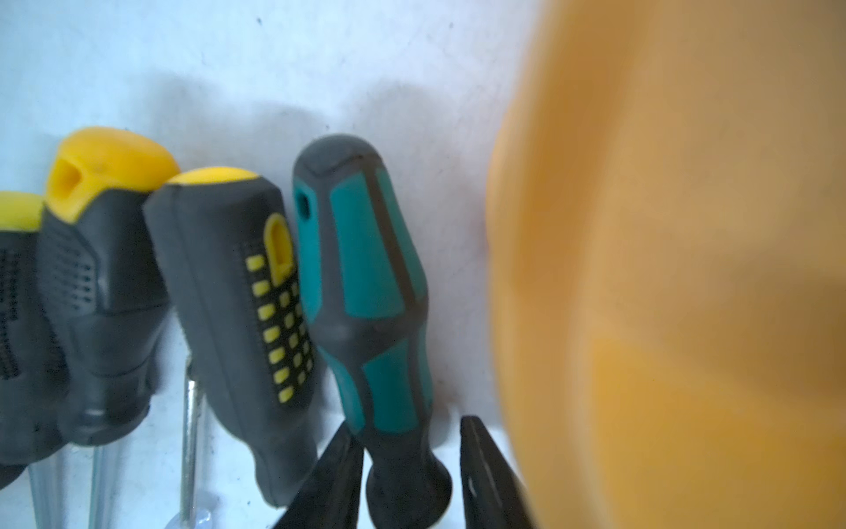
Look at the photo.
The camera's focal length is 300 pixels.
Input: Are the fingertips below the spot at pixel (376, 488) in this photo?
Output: no
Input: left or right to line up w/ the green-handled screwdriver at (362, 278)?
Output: left
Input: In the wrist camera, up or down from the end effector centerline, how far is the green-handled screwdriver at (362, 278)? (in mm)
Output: 59 millimeters up
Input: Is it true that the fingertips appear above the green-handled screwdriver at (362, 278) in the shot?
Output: no
